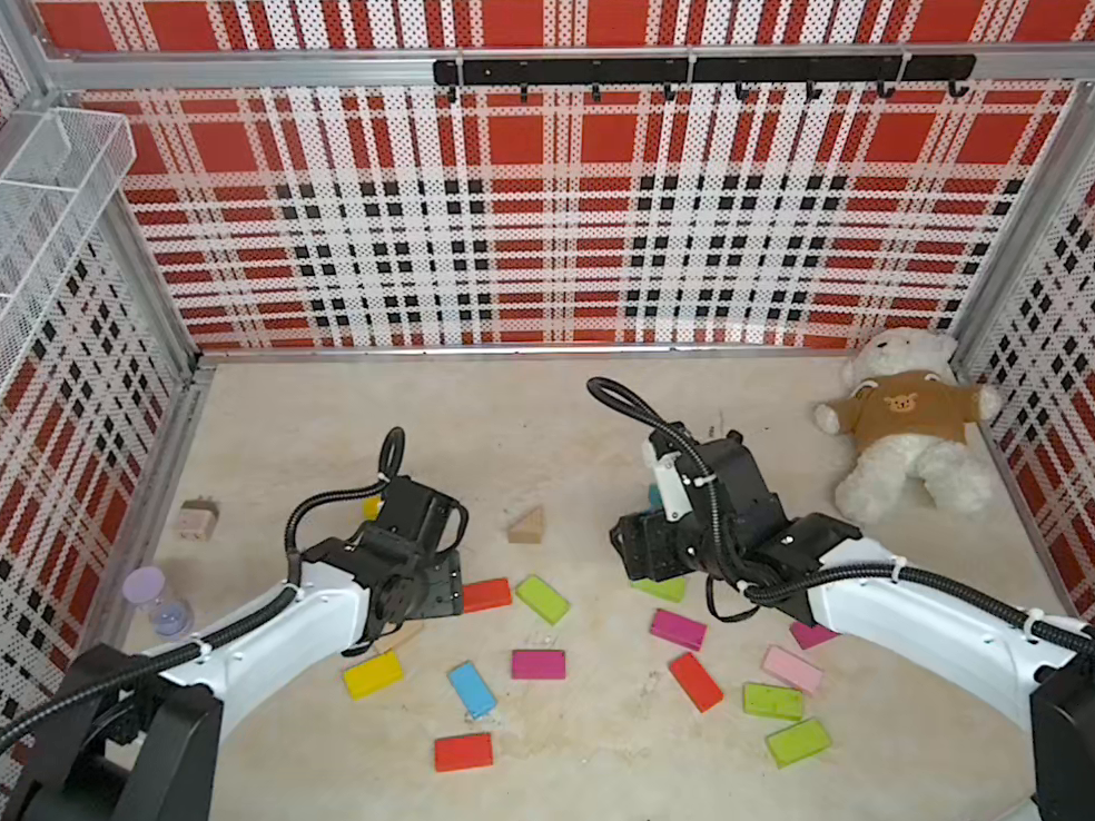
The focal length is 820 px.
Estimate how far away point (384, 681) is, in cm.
90.6
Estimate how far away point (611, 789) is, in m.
0.841
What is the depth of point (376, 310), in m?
1.243
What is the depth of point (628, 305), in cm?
125.1
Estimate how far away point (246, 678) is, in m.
0.494
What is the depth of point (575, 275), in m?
1.194
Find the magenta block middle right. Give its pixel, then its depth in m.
(663, 623), 0.947 m
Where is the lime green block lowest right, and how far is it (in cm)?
(798, 740), 86.6 cm
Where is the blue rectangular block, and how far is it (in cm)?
(475, 693), 90.3 cm
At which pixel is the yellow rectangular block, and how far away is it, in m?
(373, 673), 0.914 m
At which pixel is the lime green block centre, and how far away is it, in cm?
(533, 591), 97.4 cm
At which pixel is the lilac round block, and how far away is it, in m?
(137, 583), 0.892 m
